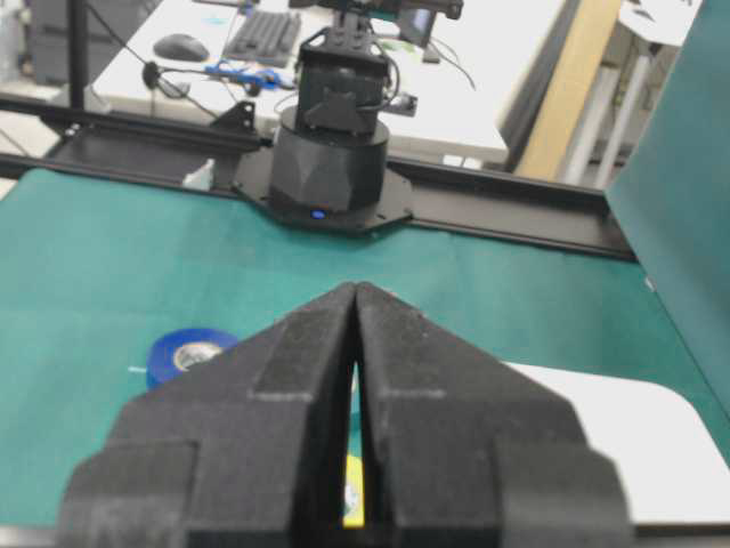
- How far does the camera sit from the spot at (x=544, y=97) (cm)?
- approx. 210.1 centimetres
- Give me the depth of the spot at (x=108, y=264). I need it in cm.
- approx. 69.0 centimetres
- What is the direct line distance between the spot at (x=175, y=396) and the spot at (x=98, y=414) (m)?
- approx. 0.467 metres
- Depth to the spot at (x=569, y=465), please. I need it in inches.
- approx. 3.0 inches
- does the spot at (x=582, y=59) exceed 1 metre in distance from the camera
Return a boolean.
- true
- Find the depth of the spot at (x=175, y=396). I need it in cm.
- approx. 9.1 centimetres
